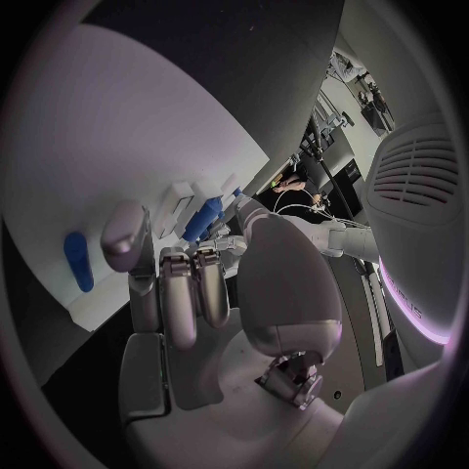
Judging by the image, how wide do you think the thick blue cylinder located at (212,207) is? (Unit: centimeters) It's about 1.9 centimetres across.
